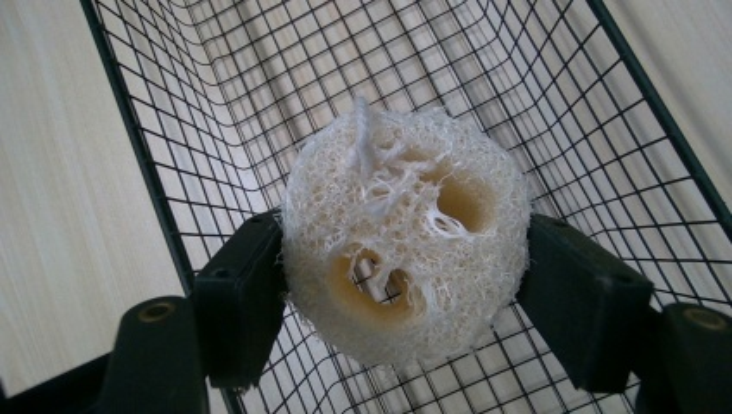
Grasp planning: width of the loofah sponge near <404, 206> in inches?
2.0

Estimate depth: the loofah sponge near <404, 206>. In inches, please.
2.8

